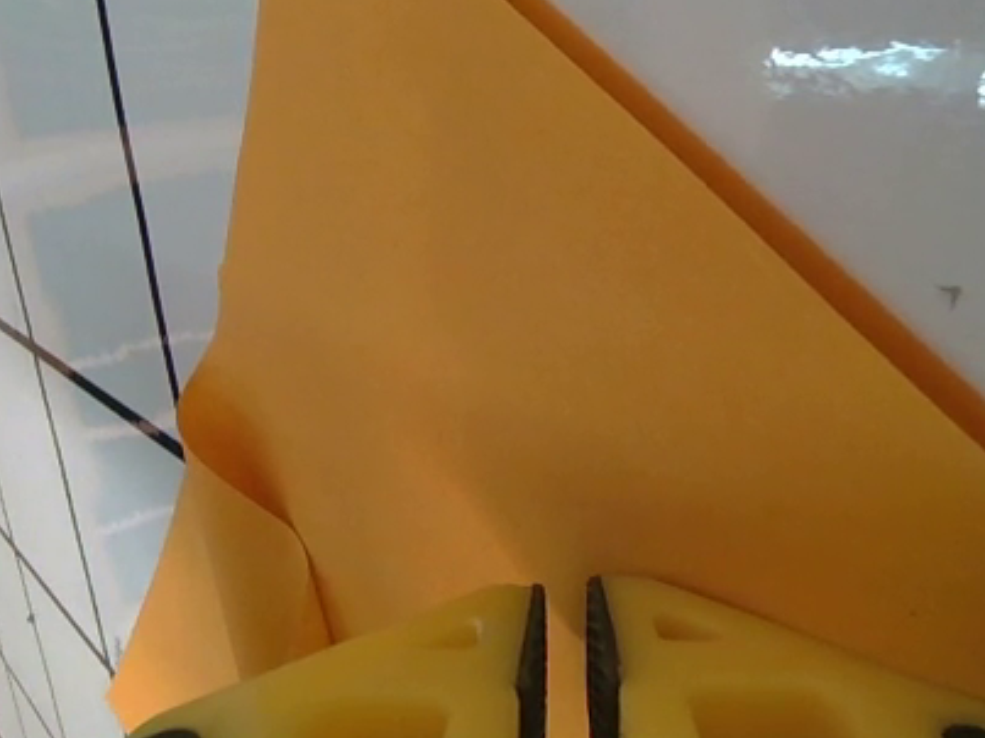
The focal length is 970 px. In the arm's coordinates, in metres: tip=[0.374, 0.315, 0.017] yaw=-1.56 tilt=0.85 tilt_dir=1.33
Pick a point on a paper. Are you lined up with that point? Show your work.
Paper: at (502, 289)
Going straight down, the gripper lands at: (594, 616)
Error right in the image: about -0.013 m
Error up in the image: about 0.031 m
Image right, in the arm's axes = (cos(yaw), sin(yaw)) = (cos(-1.56), sin(-1.56)) = (0.011, -1.000)
Image up, in the arm's axes = (-sin(yaw), cos(yaw)) = (1.000, 0.011)
Move = error right * image right + error up * image up = -0.013 * (0.011, -1.000) + 0.031 * (1.000, 0.011) = (0.031, 0.013) m
New position = tip + move = (0.374, 0.315) + (0.031, 0.013) = (0.405, 0.328) m
Length of the move = sqrt(0.031^2 + 0.013^2) = 0.034 m
Lined up (within 0.02 m)? 0.034 >= 0.02, so no
